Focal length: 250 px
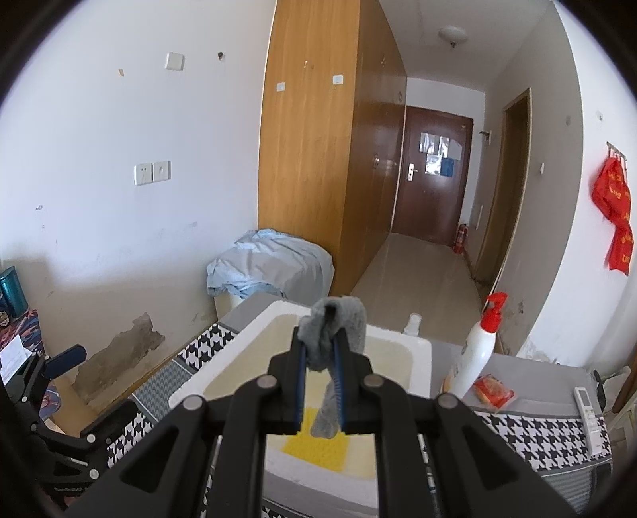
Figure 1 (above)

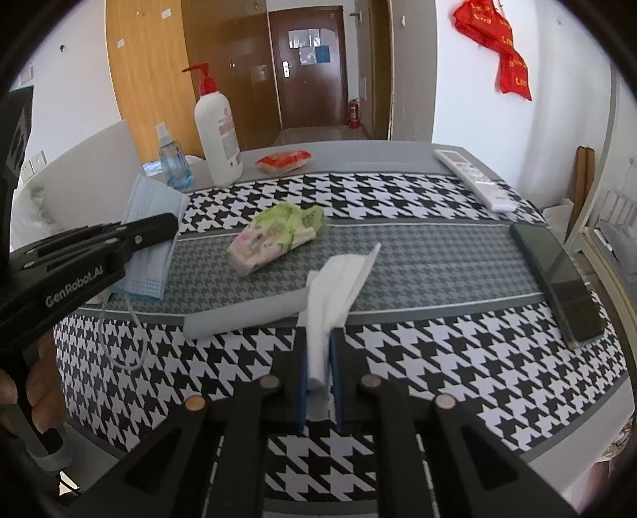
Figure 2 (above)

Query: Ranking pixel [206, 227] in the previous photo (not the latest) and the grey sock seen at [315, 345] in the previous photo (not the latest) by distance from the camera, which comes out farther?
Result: pixel [206, 227] in the previous photo (not the latest)
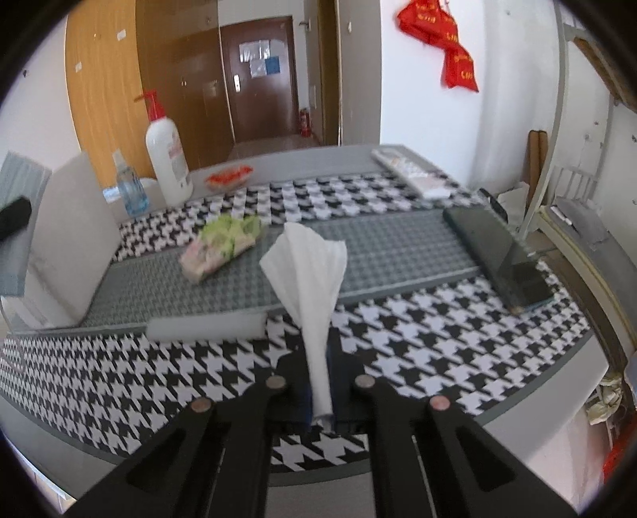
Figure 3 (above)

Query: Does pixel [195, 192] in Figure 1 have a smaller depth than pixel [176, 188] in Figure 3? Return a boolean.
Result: false
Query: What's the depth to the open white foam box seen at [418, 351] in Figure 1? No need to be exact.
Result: approximately 21cm
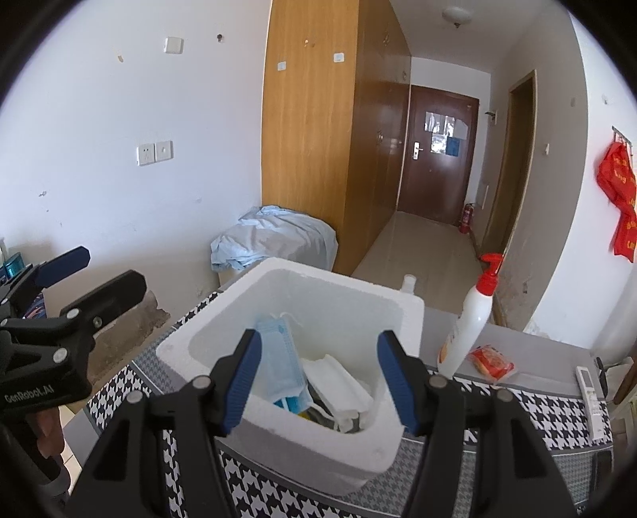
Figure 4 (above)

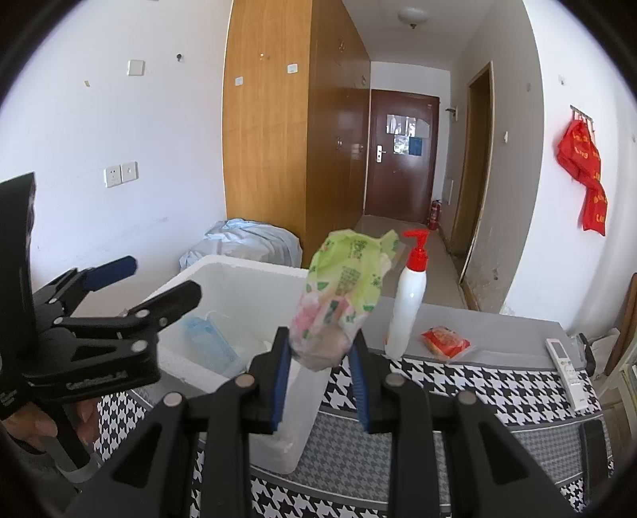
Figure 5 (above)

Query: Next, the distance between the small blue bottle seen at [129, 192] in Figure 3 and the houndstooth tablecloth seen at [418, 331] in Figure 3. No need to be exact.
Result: approximately 47cm
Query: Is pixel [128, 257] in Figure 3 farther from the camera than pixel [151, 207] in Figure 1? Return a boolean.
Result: false
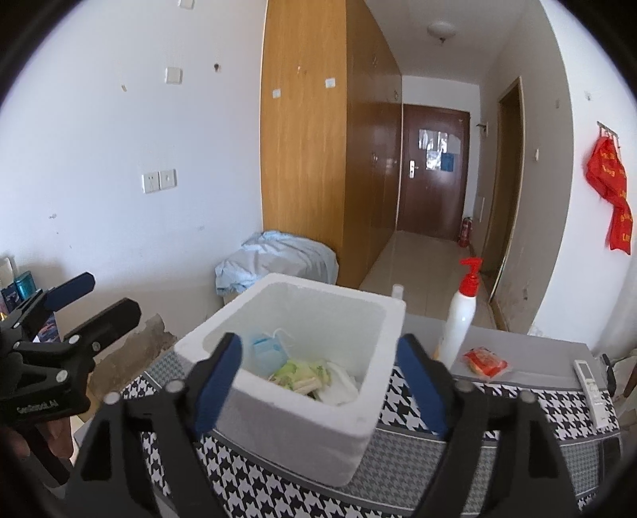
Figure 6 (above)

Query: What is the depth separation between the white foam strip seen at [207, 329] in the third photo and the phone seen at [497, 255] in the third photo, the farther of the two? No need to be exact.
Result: approximately 4cm
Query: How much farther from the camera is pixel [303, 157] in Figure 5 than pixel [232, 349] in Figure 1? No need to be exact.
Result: 103cm
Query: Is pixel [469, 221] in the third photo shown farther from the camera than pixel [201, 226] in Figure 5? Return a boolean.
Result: false
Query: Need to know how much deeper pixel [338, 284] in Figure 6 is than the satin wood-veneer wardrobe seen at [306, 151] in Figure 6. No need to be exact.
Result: approximately 23cm
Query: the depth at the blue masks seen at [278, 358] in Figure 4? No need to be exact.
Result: approximately 24cm
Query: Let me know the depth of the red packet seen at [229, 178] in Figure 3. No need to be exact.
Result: approximately 34cm
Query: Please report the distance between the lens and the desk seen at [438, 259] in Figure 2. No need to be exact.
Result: approximately 20cm
